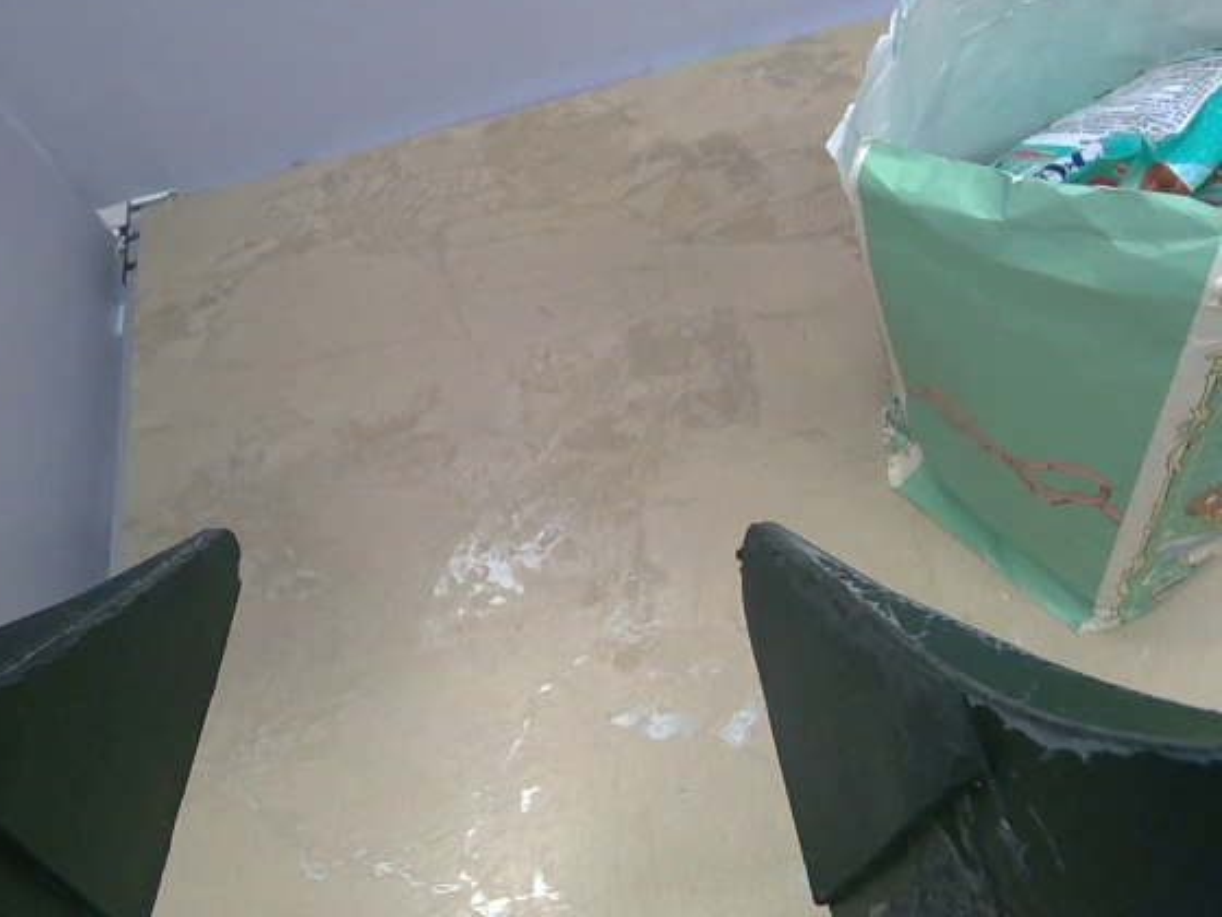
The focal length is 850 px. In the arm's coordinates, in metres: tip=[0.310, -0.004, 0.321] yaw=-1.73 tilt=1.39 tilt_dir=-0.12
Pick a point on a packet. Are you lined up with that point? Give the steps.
Packet: at (1151, 132)
Going straight down, the gripper lands at: (619, 783)
Error right in the image ≈ 0.212 m
Error up in the image ≈ 0.179 m
Image right, in the arm's axes = (cos(yaw), sin(yaw)) = (cos(-1.73), sin(-1.73)) = (-0.159, -0.987)
Image up, in the arm's axes = (-sin(yaw), cos(yaw)) = (0.987, -0.159)
Move = error right · image right + error up · image up = 0.212 · (-0.159, -0.987) + 0.179 · (0.987, -0.159) = (0.143, -0.238) m
Target = tip + move = (0.310, -0.004) + (0.143, -0.238) = (0.453, -0.242) m
Distance to move = √(0.143² + (-0.238)²) = 0.278 m
Lined up (within 0.02 m)? 0.278 ≥ 0.02, so no
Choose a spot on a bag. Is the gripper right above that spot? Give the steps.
Bag: at (1050, 315)
Going straight down, the gripper lands at: (619, 783)
Error right in the image ≈ 0.160 m
Error up in the image ≈ 0.110 m
Image right, in the arm's axes = (cos(yaw), sin(yaw)) = (cos(-1.73), sin(-1.73)) = (-0.159, -0.987)
Image up, in the arm's axes = (-sin(yaw), cos(yaw)) = (0.987, -0.159)
Move = error right · image right + error up · image up = 0.160 · (-0.159, -0.987) + 0.110 · (0.987, -0.159) = (0.083, -0.175) m
Target = tip + move = (0.310, -0.004) + (0.083, -0.175) = (0.393, -0.179) m
Distance to move = √(0.083² + (-0.175)²) = 0.194 m
Lined up (within 0.02 m)? 0.194 ≥ 0.02, so no
